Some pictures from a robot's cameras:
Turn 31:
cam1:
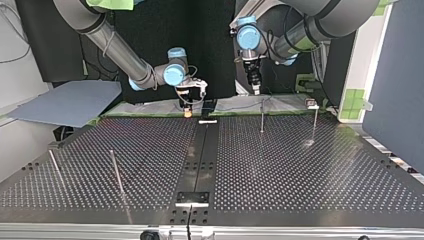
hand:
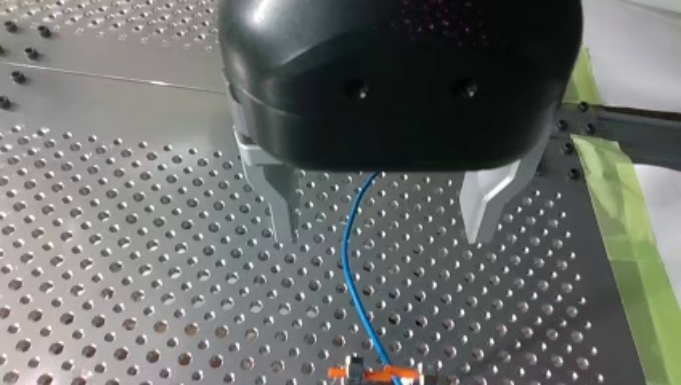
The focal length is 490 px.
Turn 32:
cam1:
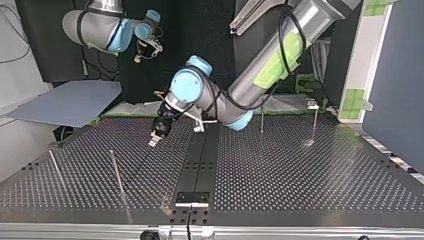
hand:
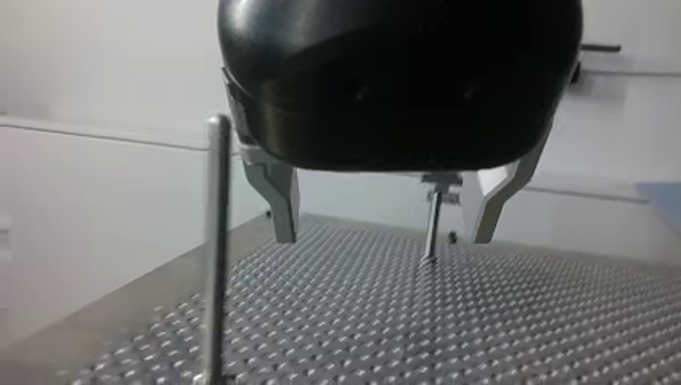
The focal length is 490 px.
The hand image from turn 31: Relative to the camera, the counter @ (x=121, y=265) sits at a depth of 35 centimeters.
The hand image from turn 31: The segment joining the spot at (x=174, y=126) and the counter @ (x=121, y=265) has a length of 13 centimeters.
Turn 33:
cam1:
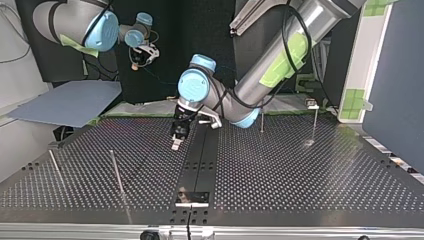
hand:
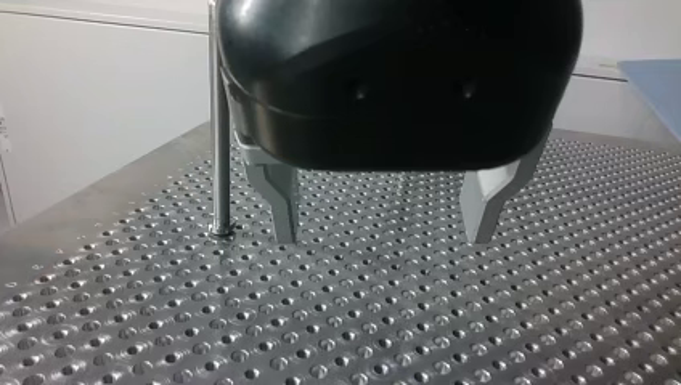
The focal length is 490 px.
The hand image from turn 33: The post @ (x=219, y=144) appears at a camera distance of 33 centimeters.
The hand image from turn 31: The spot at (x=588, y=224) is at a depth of 43 centimeters.
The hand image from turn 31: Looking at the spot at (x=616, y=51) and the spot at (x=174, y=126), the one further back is the spot at (x=616, y=51).
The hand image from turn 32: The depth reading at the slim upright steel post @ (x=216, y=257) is 27 centimeters.
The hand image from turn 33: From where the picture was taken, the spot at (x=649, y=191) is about 53 centimeters away.
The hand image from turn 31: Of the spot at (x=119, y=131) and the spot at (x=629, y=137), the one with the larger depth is the spot at (x=629, y=137).
